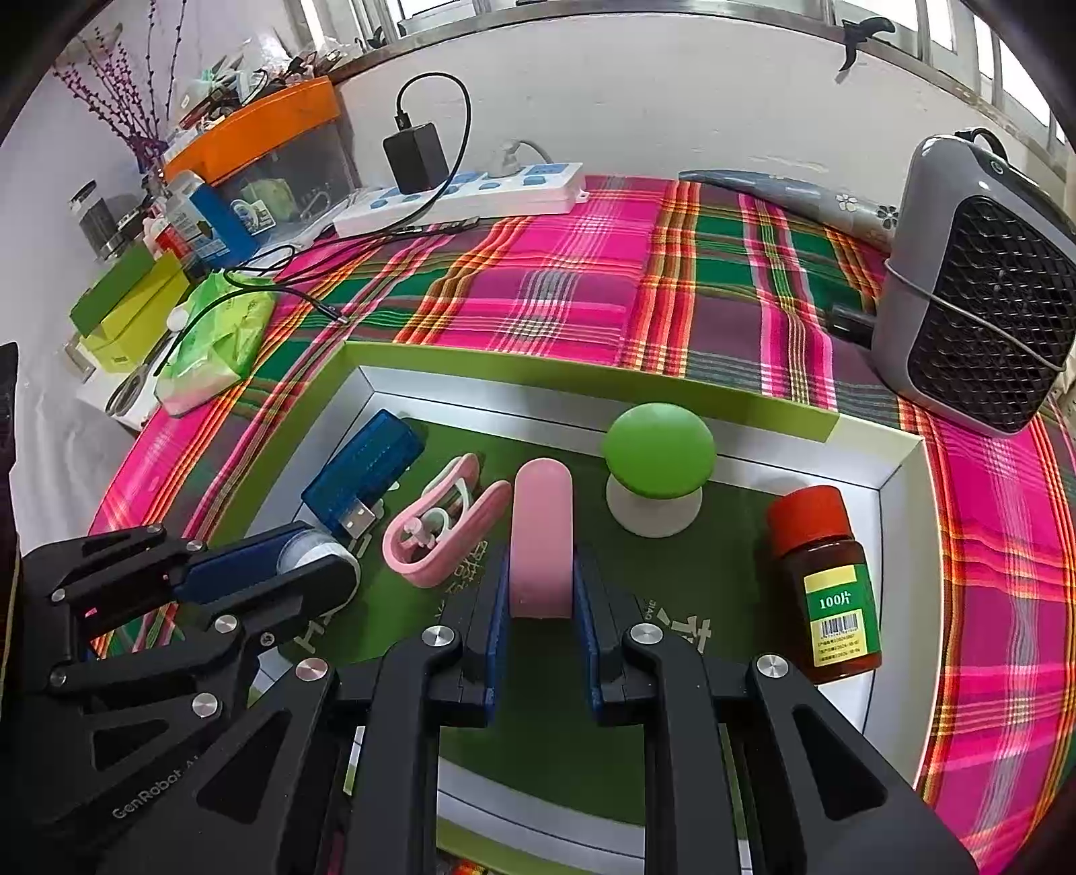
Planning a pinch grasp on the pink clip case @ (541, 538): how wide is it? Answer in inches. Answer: ~0.7 inches.
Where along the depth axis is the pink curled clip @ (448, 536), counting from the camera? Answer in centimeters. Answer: ~12.5 centimeters.
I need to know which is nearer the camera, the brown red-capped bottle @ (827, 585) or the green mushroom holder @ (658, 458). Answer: The brown red-capped bottle.
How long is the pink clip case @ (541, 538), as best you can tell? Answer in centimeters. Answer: ~4.8 centimeters.
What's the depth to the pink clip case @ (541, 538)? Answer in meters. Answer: ~0.114 meters.
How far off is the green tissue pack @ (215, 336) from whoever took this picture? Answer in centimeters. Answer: ~22.4 centimeters.
